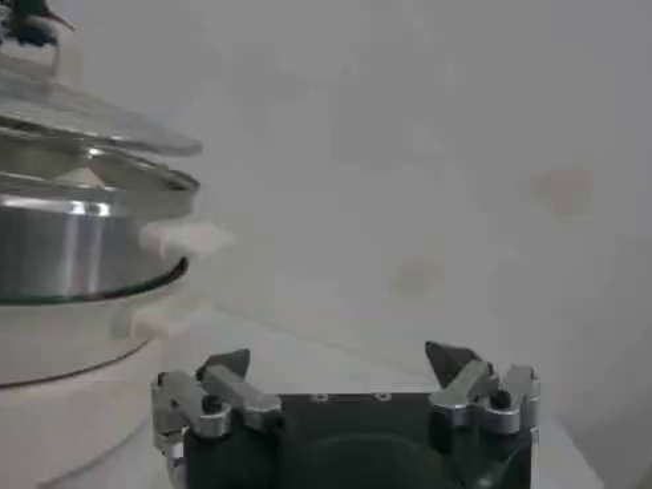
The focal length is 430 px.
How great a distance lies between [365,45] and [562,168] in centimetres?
32.0

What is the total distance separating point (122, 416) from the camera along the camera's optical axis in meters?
0.33

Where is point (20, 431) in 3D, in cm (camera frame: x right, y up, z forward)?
(-18.8, -11.5, 26.0)

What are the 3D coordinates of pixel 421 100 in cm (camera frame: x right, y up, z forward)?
(13.3, 20.1, 60.9)

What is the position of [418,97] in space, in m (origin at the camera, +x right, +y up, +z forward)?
(0.130, 0.205, 0.609)

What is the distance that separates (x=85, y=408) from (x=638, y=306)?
0.68 m

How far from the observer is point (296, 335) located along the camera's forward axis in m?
0.68

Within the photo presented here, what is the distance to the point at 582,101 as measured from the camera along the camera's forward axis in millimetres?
573

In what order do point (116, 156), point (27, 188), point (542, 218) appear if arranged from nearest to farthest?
point (27, 188) < point (116, 156) < point (542, 218)

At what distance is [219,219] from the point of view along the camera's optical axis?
0.69 m

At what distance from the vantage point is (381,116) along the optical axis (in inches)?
24.60

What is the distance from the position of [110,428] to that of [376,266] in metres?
0.43

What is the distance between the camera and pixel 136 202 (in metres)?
0.29

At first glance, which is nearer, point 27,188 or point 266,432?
point 266,432

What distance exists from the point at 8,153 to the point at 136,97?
0.28m

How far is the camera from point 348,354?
66.7 cm

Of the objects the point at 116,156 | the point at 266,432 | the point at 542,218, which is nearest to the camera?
the point at 266,432

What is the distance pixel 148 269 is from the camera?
0.31m

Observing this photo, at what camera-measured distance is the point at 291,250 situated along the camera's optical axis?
67.2 cm

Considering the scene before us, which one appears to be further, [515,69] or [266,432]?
[515,69]

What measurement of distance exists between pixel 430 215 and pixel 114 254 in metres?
0.46

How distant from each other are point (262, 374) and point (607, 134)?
0.55 meters
